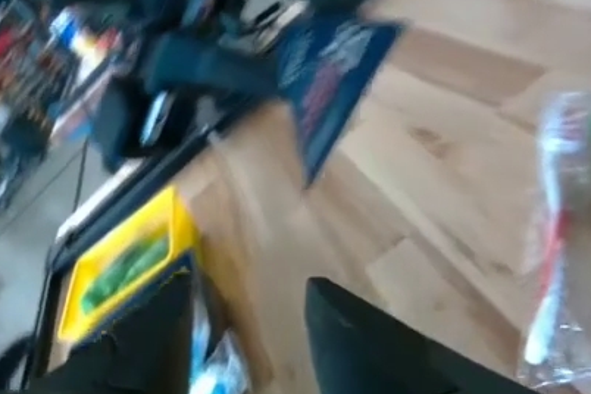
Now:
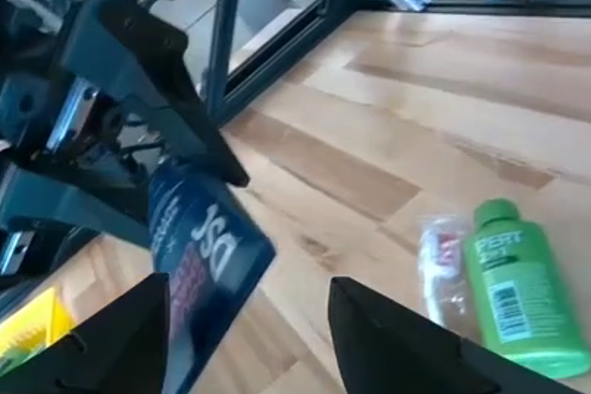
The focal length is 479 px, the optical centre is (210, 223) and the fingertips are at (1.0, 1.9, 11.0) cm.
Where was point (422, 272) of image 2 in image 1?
[540, 147]
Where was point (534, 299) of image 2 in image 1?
out of view
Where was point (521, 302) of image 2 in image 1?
out of view
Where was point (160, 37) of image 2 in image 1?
out of view
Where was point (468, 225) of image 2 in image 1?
out of view
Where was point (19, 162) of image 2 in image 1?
[163, 31]
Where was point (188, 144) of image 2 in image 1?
out of view
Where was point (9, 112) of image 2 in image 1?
out of view
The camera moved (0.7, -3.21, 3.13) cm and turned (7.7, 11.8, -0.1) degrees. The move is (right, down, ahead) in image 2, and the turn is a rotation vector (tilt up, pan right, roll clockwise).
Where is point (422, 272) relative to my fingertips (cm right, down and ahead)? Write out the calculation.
Match in image 1: (540, 147)
Lens distortion: small
With the camera's turn undone = (540, 147) rotated by (-7.7, -11.8, 0.1) degrees = (408, 217)
Disparity in y = 217 − 272 = -55 px
Pixels from centre = 217 − 223 = -6 px
Depth = (focal length × move down − pixels from centre × move ahead) / disparity = (479 × (-3.21) − (-6) × 3.13) / (-55) = (-1537.59 − (-18.78)) / (-55) = -1518.81 / (-55) = 27.6 cm
Right of the camera = (x − centre x) × depth / focal length = (422 − 210) × 27.6 / 479 = 12.2 cm
Down from the camera = (y − centre y) × depth / focal length = (272 − 223) × 27.6 / 479 = 2.8 cm
Offset = (right, down, depth) − fingertips = (12.2, 2.8, 27.6) − (1.0, 1.9, 11.0) = (11.2, 0.9, 16.6) cm
Would closing now pinch that exact spot? no
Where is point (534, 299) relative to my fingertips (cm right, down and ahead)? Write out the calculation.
Match in image 1: out of view, so can't triangulate
Depth ≈ 21.2 cm
Right of the camera ≈ 14.5 cm
Down from the camera ≈ 3.4 cm
Offset = (right, down, depth) − fingertips = (14.5, 3.4, 21.2) − (1.0, 1.9, 11.0) = (13.5, 1.5, 10.2) cm
Would closing now pinch that exact spot? no
